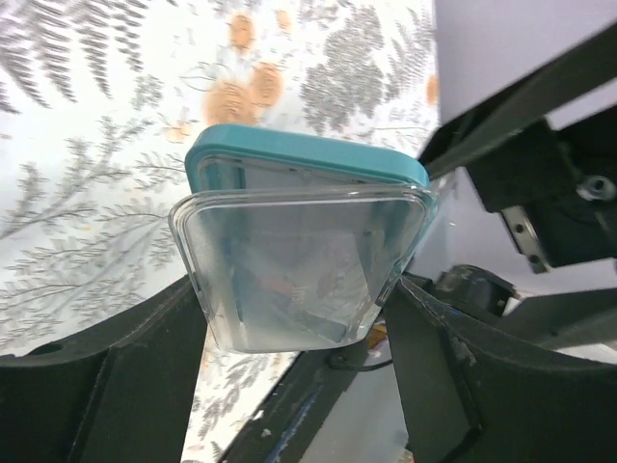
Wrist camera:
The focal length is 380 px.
viewer distance to the tray @ (307, 231):
10.3 cm
the point at (428, 225) observed depth:
10.3 cm
camera depth of the point at (461, 330):
8.7 cm
